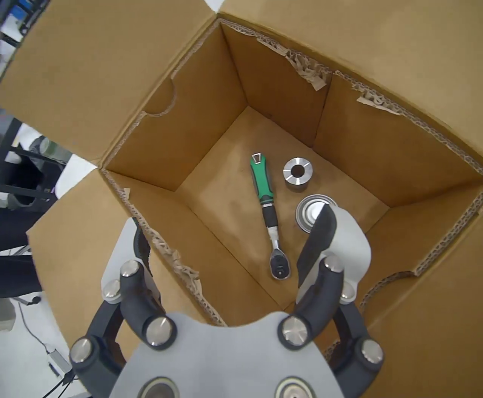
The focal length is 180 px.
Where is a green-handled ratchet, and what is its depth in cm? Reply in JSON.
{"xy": [279, 261], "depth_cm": 26.5}
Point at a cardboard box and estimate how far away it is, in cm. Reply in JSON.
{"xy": [168, 94], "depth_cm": 21.5}
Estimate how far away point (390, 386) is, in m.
0.101
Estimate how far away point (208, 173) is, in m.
0.342
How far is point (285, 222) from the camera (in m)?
0.288
